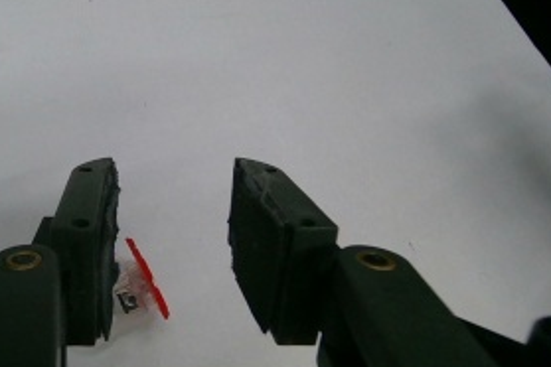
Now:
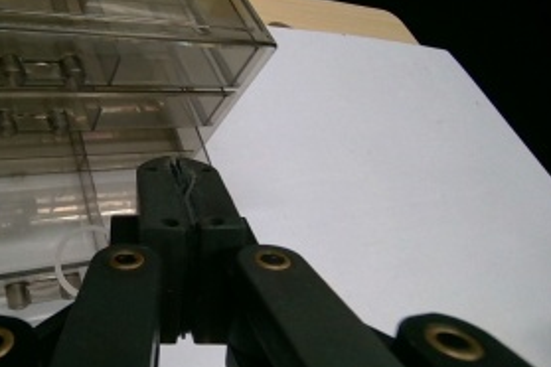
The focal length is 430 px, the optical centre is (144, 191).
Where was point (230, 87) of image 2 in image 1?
out of view
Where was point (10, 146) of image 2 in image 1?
out of view
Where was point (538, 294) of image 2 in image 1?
[438, 79]
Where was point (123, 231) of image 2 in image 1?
on the gripper
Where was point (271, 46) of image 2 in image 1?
out of view
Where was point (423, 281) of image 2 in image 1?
[294, 63]
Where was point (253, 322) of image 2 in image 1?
on the gripper
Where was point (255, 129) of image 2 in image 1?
out of view
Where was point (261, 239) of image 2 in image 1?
[29, 4]
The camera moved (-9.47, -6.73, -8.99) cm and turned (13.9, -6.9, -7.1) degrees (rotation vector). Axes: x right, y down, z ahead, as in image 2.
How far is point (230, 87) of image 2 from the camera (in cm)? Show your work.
In image 1: out of view, so can't triangulate
Depth ≈ 23.4 cm
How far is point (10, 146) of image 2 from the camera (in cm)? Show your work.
In image 1: out of view, so can't triangulate
Depth ≈ 25.0 cm
